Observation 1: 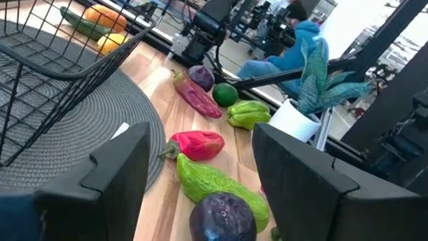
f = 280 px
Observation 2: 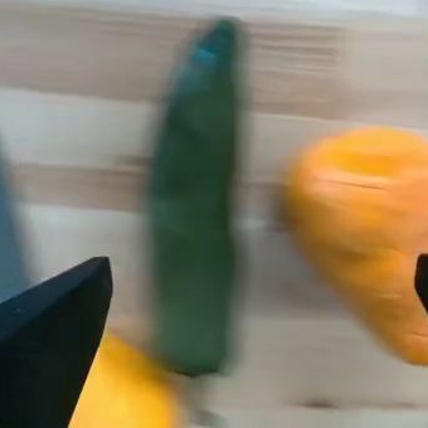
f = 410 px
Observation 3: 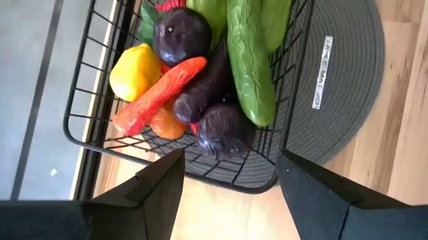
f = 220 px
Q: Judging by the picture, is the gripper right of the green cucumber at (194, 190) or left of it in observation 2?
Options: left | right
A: right
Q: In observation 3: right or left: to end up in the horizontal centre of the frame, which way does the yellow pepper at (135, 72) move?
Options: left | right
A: right
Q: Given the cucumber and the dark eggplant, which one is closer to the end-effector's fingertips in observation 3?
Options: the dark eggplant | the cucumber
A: the cucumber
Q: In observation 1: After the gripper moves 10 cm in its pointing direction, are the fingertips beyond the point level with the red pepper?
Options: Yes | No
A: No
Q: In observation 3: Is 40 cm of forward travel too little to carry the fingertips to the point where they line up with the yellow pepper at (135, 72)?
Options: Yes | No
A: No
